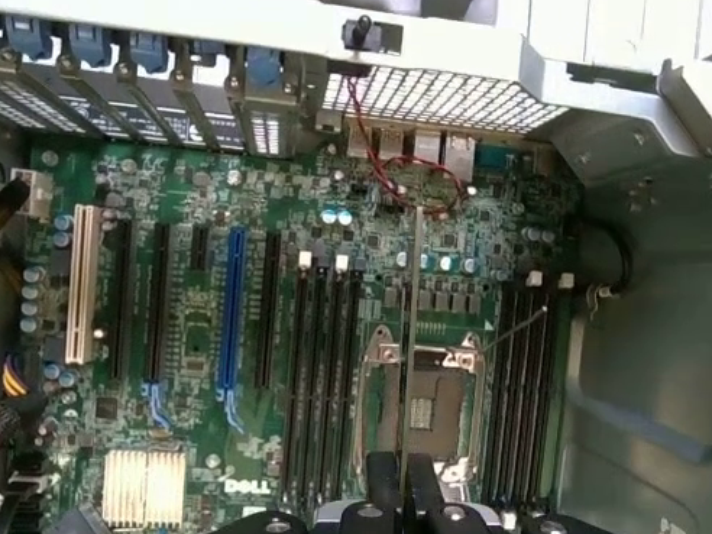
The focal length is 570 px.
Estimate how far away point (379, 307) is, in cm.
34.5
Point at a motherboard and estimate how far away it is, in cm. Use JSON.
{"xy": [223, 336], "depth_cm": 33.0}
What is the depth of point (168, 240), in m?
0.32
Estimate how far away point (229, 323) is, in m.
0.33
